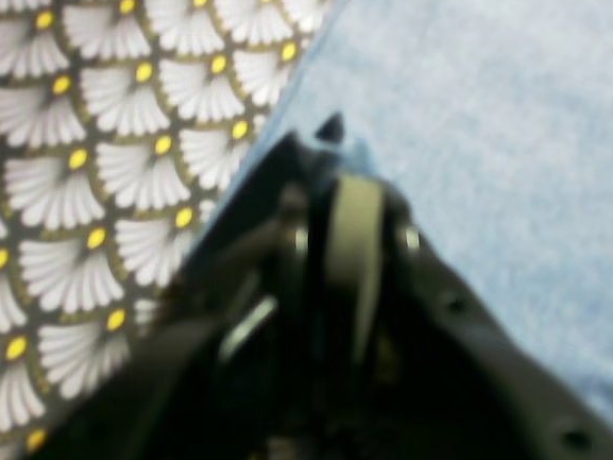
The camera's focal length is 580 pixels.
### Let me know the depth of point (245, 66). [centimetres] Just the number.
22.5

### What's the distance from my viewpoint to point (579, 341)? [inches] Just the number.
8.6

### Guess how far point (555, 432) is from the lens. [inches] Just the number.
2.5

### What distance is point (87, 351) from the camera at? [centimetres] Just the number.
17.9

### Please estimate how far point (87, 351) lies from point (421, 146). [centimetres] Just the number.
14.3

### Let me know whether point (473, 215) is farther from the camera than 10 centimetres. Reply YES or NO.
YES.

